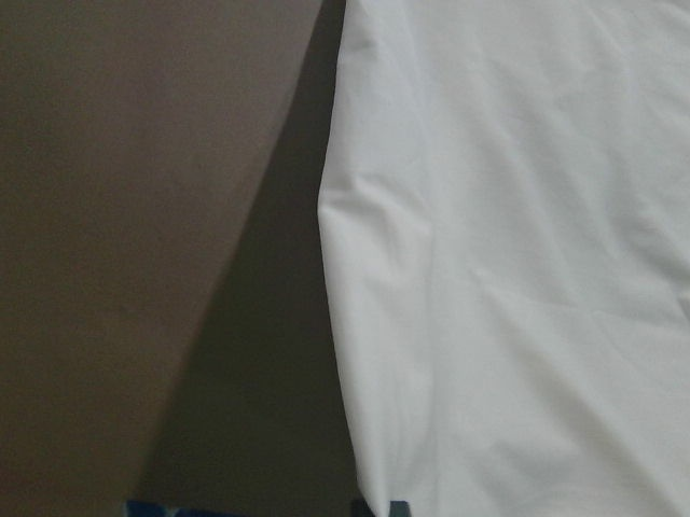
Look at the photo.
closer to camera: the spot at 288,369 or the spot at 366,372?
=> the spot at 366,372
I want to know how far the spot at 123,142 is from the camera. No need to be exact.
=> around 0.23 metres
Does the spot at 43,480 or the spot at 632,101 sit farther from the camera?
=> the spot at 632,101
